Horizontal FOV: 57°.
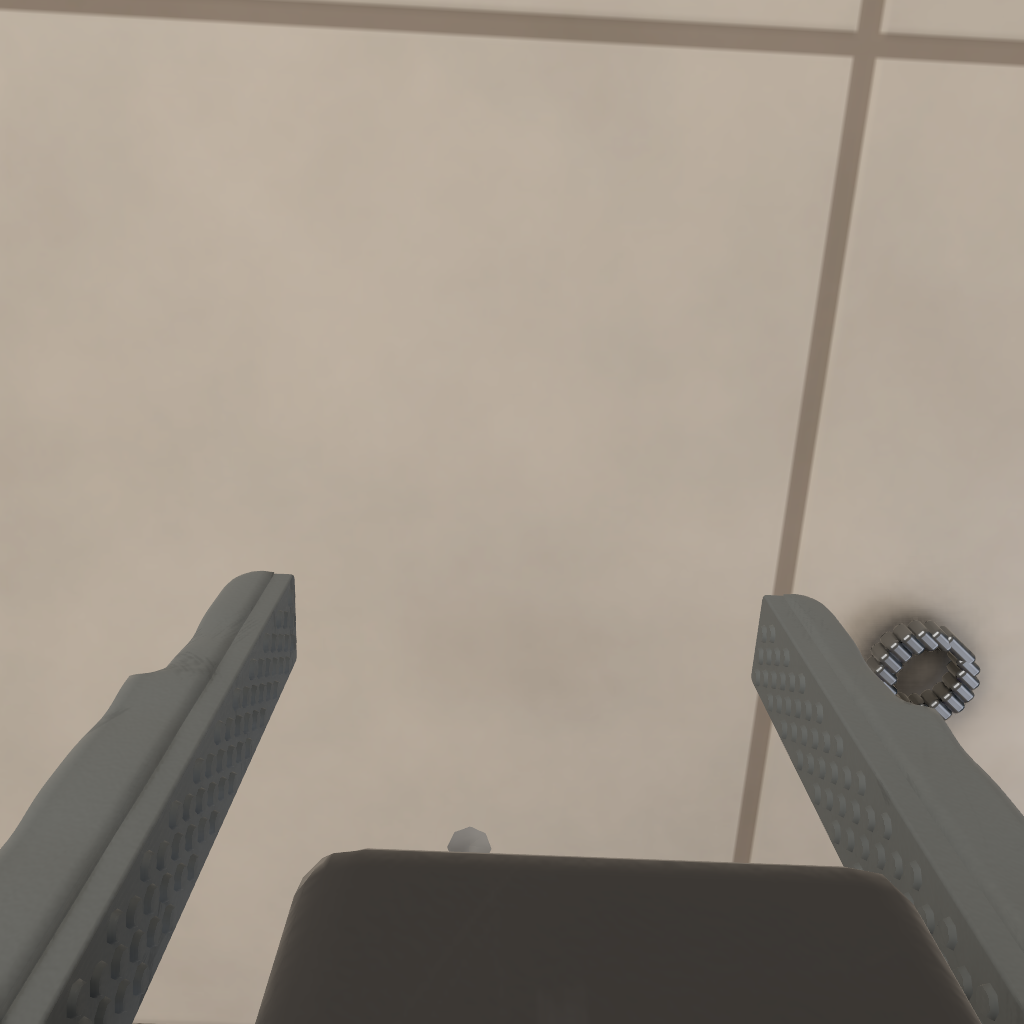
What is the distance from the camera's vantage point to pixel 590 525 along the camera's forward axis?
0.337m

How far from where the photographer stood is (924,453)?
0.329 metres

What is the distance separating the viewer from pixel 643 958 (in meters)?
0.042

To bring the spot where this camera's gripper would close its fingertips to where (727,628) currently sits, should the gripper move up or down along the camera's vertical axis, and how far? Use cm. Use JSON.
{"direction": "down", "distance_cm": 2.3}

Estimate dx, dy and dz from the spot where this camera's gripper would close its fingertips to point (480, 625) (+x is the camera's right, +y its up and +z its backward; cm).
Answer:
(-1.4, -2.2, -18.2)

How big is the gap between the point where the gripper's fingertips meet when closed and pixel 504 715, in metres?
0.202

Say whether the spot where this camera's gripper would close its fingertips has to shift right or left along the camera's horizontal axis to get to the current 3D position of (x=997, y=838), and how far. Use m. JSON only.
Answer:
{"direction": "right", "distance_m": 0.050}

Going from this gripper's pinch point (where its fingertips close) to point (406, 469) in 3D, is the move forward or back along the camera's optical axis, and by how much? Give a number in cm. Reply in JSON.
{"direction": "forward", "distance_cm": 16.3}

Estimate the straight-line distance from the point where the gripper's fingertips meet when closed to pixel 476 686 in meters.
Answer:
0.196

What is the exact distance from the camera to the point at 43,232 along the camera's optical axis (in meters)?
0.304

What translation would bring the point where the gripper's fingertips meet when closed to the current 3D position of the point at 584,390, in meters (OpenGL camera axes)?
(0.022, 0.061, -0.154)

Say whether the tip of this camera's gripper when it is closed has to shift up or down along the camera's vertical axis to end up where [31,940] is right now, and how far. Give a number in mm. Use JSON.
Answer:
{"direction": "down", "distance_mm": 17}

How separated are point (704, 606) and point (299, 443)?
15.6cm

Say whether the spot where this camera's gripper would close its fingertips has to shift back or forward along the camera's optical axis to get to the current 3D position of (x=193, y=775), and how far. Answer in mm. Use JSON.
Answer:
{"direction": "back", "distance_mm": 56}

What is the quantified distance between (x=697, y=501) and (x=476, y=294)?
10.5 centimetres

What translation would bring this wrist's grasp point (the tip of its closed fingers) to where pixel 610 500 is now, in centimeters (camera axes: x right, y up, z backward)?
(3.2, 2.4, -16.7)

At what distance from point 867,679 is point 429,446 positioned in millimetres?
213

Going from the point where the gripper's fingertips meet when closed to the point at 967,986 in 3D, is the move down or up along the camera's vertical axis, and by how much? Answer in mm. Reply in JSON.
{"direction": "down", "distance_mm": 25}

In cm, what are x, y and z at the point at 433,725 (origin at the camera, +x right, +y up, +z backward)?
(-3.0, -8.2, -36.3)

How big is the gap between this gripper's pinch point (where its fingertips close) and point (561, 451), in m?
0.167
